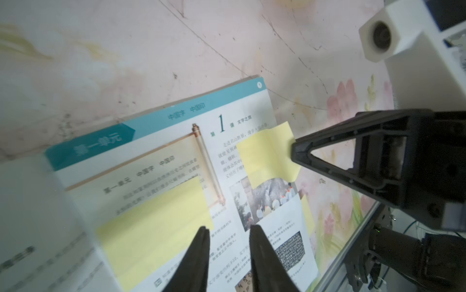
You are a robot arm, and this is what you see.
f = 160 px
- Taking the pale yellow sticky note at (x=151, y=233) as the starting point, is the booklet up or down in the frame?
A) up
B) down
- A) up
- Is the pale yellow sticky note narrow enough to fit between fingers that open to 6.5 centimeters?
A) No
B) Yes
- B) Yes
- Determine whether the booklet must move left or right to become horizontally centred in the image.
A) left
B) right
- B) right
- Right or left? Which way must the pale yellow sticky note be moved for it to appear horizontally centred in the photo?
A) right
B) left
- A) right
